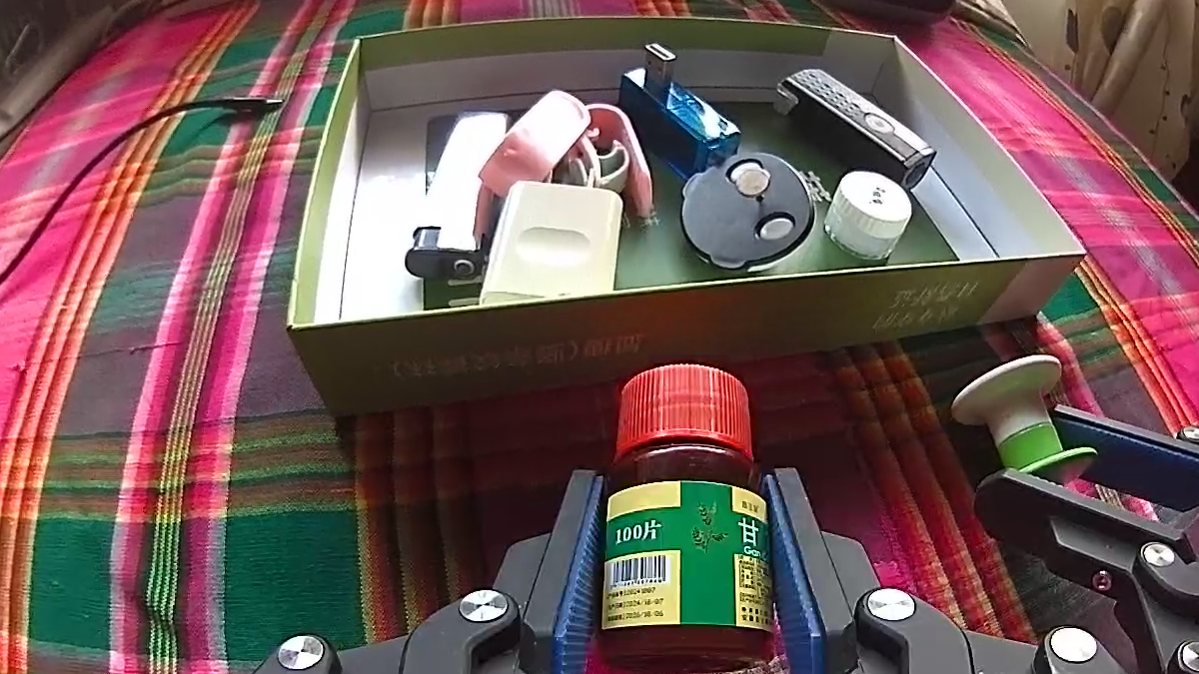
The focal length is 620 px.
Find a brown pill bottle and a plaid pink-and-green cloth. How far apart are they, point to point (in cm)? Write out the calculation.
Brown pill bottle: pixel (688, 599), depth ≈ 9.0 cm
Plaid pink-and-green cloth: pixel (233, 526), depth ≈ 11.5 cm
Difference across the image ≈ 10.9 cm
Depth difference = 11.5 - 9.0 = 2.5 cm
Total distance = √(difference across the image² + depth difference²) = √(10.9² + 2.5²) = 11.2 cm
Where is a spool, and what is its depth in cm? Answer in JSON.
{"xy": [1005, 400], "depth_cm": 14.4}
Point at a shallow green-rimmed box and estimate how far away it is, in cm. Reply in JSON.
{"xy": [977, 270], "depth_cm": 16.5}
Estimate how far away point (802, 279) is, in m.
0.144
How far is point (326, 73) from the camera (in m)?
0.238
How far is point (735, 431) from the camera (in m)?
0.114
